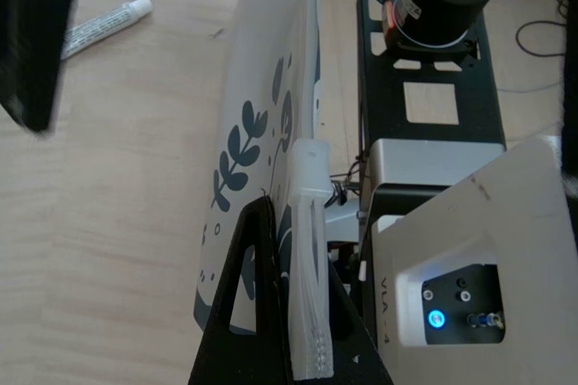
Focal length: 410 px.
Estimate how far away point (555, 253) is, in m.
0.183
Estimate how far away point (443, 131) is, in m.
0.445
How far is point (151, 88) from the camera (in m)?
0.263
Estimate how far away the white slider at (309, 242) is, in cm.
8.0
